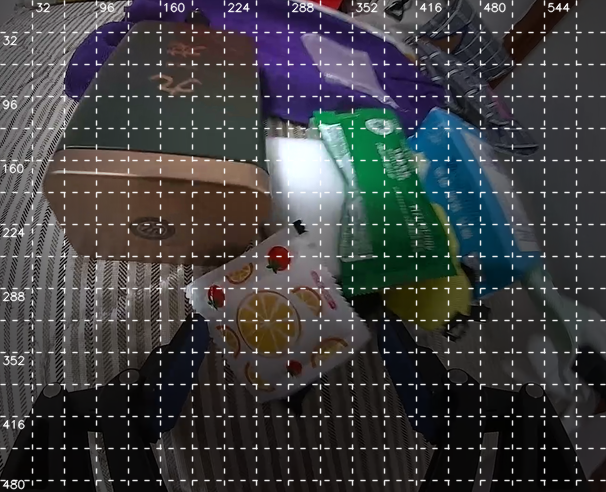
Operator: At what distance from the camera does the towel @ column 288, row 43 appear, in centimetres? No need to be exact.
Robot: 26
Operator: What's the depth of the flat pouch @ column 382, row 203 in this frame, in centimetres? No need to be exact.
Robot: 14
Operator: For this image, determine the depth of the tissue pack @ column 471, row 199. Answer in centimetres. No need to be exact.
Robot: 19
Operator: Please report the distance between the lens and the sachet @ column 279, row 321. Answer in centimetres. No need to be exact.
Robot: 12
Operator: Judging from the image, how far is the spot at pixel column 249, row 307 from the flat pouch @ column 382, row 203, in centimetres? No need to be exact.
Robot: 8
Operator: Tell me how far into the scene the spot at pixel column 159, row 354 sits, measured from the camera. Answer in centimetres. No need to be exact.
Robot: 8
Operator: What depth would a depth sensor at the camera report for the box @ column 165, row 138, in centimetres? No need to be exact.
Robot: 8
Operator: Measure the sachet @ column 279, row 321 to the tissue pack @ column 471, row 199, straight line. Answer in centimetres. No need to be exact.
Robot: 17
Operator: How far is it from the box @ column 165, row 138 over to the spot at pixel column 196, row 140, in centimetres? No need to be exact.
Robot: 1
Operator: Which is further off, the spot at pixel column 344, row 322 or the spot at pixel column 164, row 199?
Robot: spot at pixel column 344, row 322
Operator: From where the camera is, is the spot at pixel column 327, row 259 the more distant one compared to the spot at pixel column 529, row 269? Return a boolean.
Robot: False
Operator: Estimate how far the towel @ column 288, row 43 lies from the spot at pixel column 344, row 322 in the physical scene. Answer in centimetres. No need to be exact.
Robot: 29
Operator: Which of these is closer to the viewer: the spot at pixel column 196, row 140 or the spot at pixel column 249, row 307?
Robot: spot at pixel column 196, row 140
